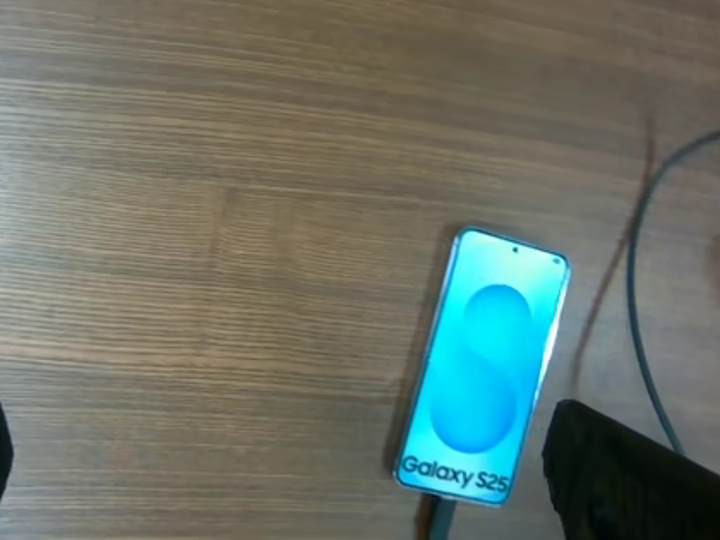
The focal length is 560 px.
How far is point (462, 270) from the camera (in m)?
0.31
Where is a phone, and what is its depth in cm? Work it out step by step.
Location: (506, 282)
Edges: (450, 495), (517, 240)
Size in the image = sqrt((517 - 450)**2 + (495 - 240)**2) = 264 px
Real size ~ 14.6 cm
Depth = focal length * real size / size in the image = 560 * 14.6 / 264 = 31.0 cm
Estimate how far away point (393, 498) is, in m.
0.31
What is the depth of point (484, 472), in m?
0.31
